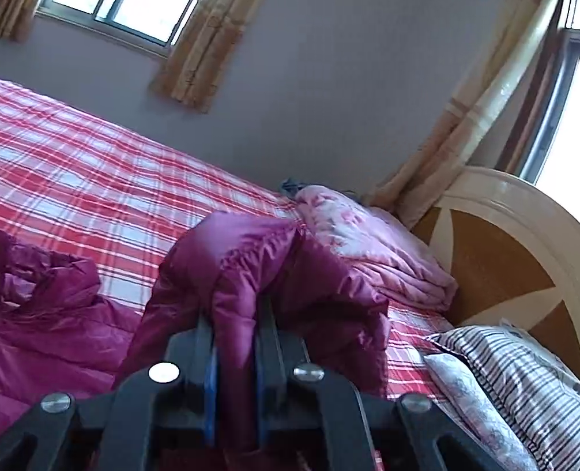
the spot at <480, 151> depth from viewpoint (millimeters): 1254
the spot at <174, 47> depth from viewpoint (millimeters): 1691
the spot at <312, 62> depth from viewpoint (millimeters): 1998
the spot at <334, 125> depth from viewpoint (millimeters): 2199
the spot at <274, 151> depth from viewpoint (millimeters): 2159
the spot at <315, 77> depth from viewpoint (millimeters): 2041
